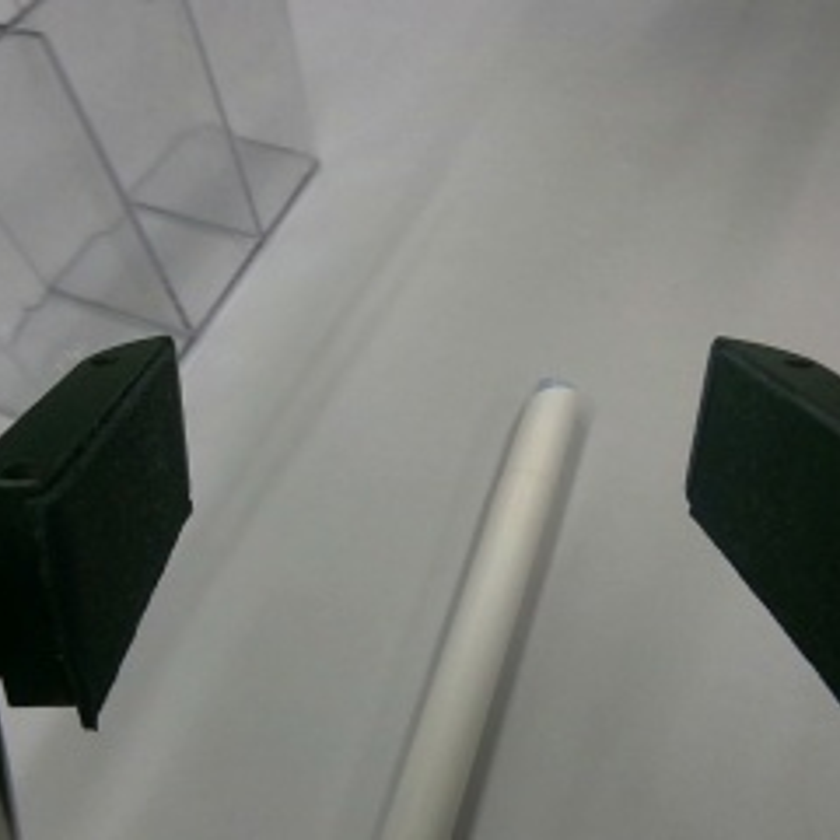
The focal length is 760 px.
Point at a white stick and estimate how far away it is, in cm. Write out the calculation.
Position in the image: (526, 495)
Opposite edges: (456, 605), (516, 624)
Apparent size = sqrt((516 - 456)**2 + (624 - 605)**2) = 63 px
Actual size ~ 1.3 cm
Distance = focal length * actual size / apparent size = 760 * 1.3 / 63 = 15.7 cm
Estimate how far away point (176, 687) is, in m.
0.17
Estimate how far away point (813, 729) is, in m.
0.15
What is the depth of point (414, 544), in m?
0.18
